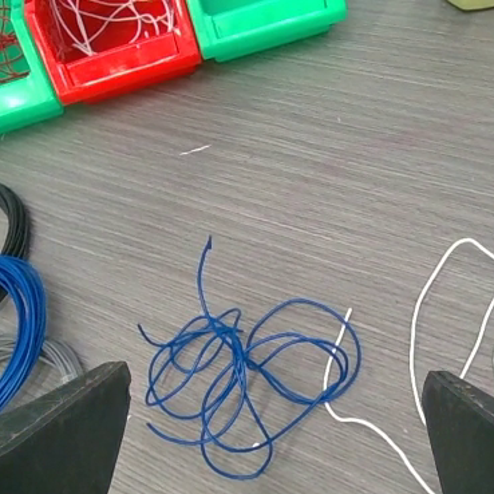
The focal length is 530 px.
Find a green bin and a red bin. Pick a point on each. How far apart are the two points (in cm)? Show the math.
Green bin: pixel (232, 27), depth ~ 40.7 cm
Red bin: pixel (157, 47), depth ~ 41.0 cm
Offset in the image plane ~ 6.1 cm
Depth offset = 41.0 - 40.7 = 0.3 cm
Straight-line distance = sqrt(offset in the image plane**2 + depth offset**2) = sqrt(6.1**2 + 0.3**2) = 6.1 cm
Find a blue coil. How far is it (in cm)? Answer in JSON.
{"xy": [217, 335], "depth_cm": 31.5}
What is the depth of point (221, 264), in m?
0.35
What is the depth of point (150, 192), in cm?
39.4
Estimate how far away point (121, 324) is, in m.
0.34
